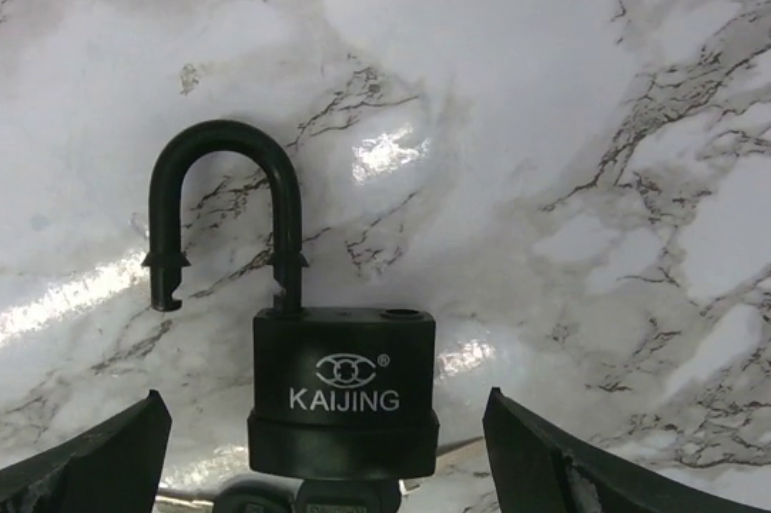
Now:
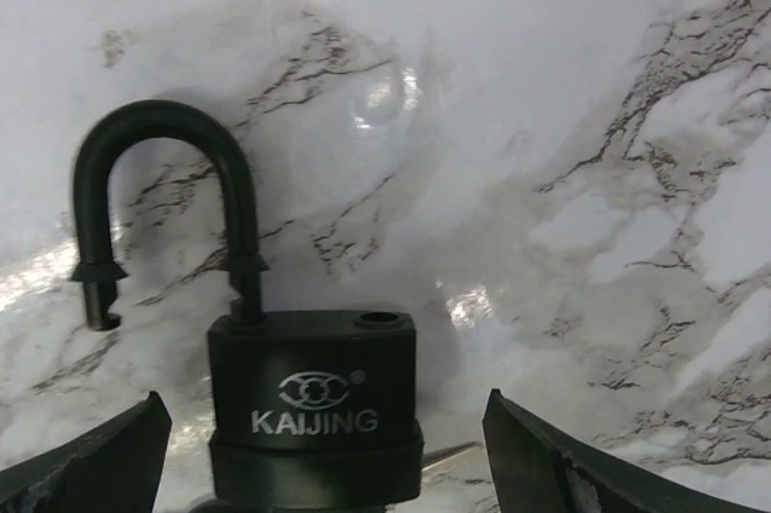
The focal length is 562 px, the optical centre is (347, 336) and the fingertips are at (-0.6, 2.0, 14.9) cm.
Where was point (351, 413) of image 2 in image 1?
[377, 392]
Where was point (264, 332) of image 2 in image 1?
[303, 319]
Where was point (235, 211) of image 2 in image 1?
[283, 213]
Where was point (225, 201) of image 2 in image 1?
[274, 207]
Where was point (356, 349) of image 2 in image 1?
[384, 335]
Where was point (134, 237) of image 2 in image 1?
[193, 236]
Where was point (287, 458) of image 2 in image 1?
[317, 432]
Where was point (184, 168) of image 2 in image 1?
[240, 180]
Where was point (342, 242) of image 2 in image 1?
[371, 249]
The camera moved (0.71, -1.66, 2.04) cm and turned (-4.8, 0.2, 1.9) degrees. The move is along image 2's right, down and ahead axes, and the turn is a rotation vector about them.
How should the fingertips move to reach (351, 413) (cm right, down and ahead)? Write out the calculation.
Match in image 1: (377, 392)
Lens distortion: small
Without the rotation = (377, 392) rotated by (4.8, -0.2, -1.9) degrees = (376, 344)
Parallax in y = 344 − 413 = -69 px
Pixels from centre = 344 − 336 = 8 px
Depth = (focal length × move down − pixels from centre × move ahead) / parallax = (562 × (-1.66) − 8 × 2.04) / (-69) = (-932.92 − 16.32) / (-69) = -949.24 / (-69) = 13.8 cm
Right of the camera = (x − centre x) × depth / focal length = (351 − 347) × 13.8 / 562 = 0.1 cm
Down from the camera = (y − centre y) × depth / focal length = (413 − 336) × 13.8 / 562 = 1.9 cm
Offset = (right, down, depth) − fingertips = (0.1, 1.9, 13.8) − (-0.6, 2.0, 14.9) = (0.7, -0.1, -1.1) cm
Between the fingers? yes
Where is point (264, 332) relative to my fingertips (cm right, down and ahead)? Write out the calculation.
Match in image 1: (303, 319)
Lens distortion: small
Without the rotation = (303, 319) rotated by (4.8, -0.2, -1.9) degrees = (299, 273)
Parallax in y = 273 − 332 = -59 px
Pixels from centre = 273 − 336 = -63 px
Depth = (focal length × move down − pixels from centre × move ahead) / parallax = (562 × (-1.66) − (-63) × 2.04) / (-59) = (-932.92 − (-128.52)) / (-59) = -804.4 / (-59) = 13.6 cm
Right of the camera = (x − centre x) × depth / focal length = (264 − 347) × 13.6 / 562 = -2.0 cm
Down from the camera = (y − centre y) × depth / focal length = (332 − 336) × 13.6 / 562 = -0.1 cm
Offset = (right, down, depth) − fingertips = (-2.0, -0.1, 13.6) − (-0.6, 2.0, 14.9) = (-1.4, -2.1, -1.3) cm
Between the fingers? no
